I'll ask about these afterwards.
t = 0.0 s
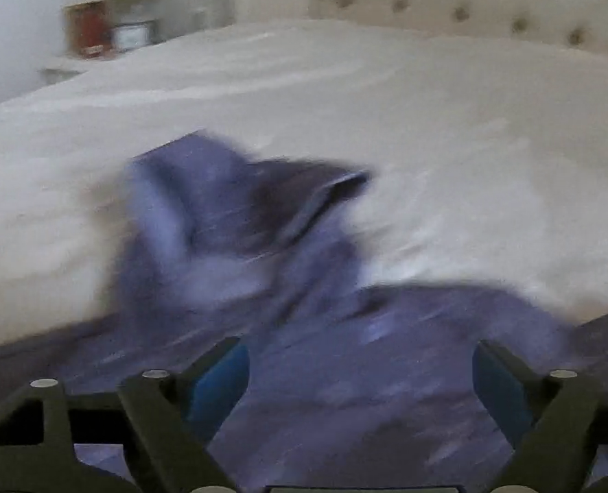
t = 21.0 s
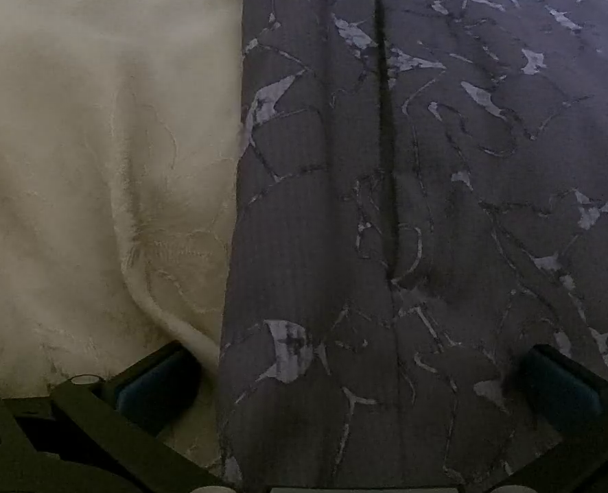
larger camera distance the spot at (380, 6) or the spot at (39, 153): The spot at (380, 6)
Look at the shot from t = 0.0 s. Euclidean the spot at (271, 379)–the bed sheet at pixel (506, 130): 56.9 cm
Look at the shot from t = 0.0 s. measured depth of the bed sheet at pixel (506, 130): 69.2 cm
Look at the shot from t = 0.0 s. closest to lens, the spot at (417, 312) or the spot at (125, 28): The spot at (417, 312)
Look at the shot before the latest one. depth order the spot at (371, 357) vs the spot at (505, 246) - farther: The spot at (505, 246)
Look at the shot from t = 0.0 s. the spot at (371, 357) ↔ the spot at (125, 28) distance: 143.2 cm
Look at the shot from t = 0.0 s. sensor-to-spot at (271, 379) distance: 29.1 cm
